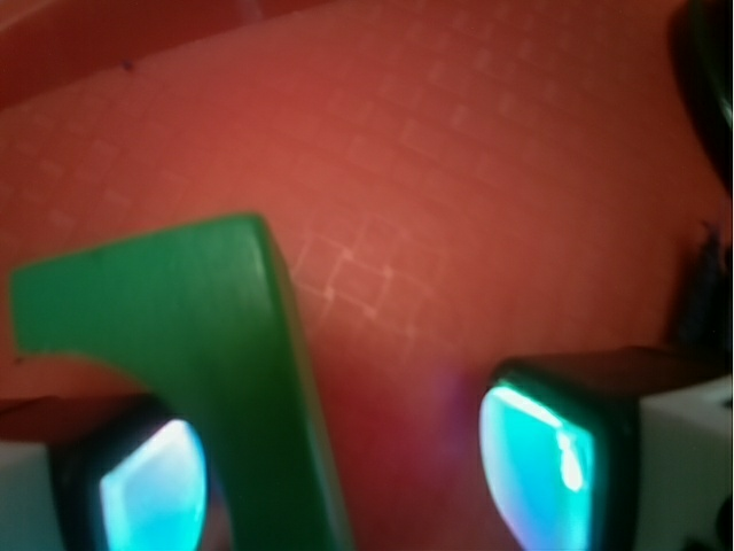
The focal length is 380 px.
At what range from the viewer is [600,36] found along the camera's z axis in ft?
0.31

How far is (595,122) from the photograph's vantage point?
9.2 cm

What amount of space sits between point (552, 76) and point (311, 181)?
0.07 meters

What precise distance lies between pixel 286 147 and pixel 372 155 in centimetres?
2.1

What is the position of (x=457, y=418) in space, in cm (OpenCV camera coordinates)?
(2.4, 3.0, 8.3)

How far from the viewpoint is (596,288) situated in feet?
0.28

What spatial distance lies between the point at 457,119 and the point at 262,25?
0.179 ft

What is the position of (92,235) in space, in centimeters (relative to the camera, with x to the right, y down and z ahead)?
(-6.0, -1.1, 8.6)

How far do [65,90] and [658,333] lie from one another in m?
0.16

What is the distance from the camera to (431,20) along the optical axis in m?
0.09

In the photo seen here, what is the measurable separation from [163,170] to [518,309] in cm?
8.9

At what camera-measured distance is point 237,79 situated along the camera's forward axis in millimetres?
91

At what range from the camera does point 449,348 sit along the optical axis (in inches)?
3.33

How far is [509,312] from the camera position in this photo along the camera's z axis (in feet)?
0.28

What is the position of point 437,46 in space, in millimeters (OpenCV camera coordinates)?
(23, -60, 93)

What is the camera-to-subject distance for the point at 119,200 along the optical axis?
0.284ft

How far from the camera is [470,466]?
0.08m

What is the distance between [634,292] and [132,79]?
0.438ft
